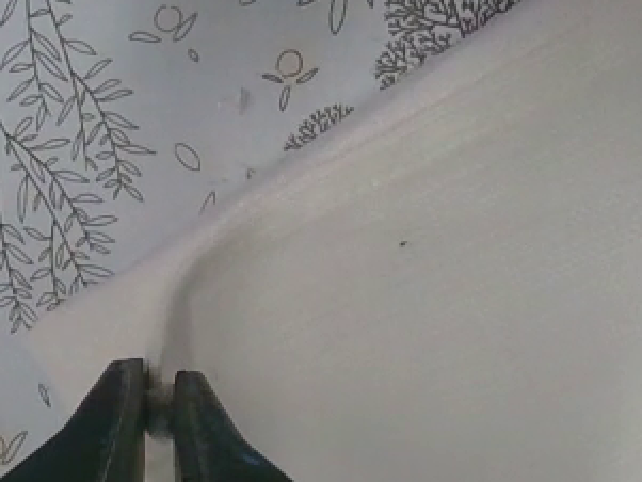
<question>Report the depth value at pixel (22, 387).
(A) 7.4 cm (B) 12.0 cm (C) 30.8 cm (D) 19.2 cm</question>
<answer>D</answer>
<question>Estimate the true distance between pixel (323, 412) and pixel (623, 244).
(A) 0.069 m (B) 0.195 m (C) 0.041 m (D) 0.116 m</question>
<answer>A</answer>
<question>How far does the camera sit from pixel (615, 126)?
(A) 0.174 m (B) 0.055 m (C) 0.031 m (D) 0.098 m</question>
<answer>A</answer>
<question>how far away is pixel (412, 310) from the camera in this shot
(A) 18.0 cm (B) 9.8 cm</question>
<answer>A</answer>
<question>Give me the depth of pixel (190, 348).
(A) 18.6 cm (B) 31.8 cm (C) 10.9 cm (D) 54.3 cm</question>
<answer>A</answer>
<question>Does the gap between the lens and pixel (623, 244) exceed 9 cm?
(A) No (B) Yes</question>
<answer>B</answer>
